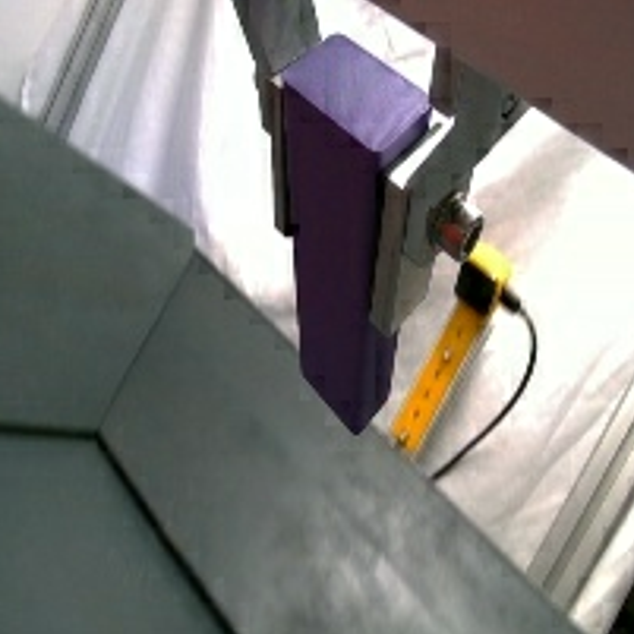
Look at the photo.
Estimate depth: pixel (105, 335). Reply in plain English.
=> Around 47.4 cm.
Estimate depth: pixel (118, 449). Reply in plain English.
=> Around 44.4 cm.
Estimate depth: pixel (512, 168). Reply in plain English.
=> Around 57.6 cm.
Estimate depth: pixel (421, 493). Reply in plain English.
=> Around 45.1 cm.
